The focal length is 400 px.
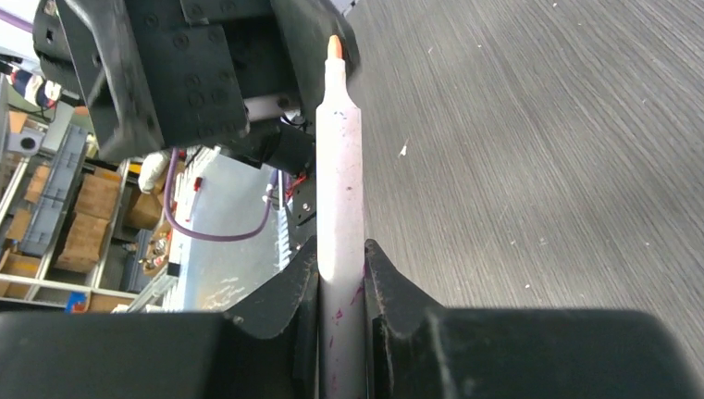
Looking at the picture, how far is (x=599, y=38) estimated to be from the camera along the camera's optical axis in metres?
0.30

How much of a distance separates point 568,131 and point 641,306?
0.426ft

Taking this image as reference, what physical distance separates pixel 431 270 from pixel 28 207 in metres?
3.98

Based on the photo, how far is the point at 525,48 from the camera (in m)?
0.35

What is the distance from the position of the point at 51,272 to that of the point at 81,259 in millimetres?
242

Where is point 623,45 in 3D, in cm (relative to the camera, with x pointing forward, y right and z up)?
(28.3, 19.4, 11.0)

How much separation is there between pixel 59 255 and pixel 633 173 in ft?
13.26

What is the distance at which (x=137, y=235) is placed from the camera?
13.053 feet

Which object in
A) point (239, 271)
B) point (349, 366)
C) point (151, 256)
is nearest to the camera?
point (349, 366)

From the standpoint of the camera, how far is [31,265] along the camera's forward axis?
312.3 centimetres

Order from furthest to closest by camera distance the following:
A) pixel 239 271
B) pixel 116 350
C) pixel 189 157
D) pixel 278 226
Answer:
pixel 189 157
pixel 239 271
pixel 278 226
pixel 116 350

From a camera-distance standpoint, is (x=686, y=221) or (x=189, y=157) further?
(x=189, y=157)

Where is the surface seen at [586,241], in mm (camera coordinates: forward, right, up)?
(264, 155, -27)

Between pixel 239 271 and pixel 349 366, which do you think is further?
pixel 239 271

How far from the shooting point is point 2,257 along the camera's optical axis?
300.3cm

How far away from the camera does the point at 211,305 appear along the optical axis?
2.208 ft

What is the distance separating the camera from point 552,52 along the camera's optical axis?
32.6 cm

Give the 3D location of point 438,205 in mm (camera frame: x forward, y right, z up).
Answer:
(370, 80, -5)

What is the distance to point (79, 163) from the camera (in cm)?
366.6

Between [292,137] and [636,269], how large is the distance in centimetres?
40.3

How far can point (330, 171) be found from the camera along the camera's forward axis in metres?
0.10

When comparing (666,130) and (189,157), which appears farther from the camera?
(189,157)

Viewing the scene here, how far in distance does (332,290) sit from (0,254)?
3.98 metres
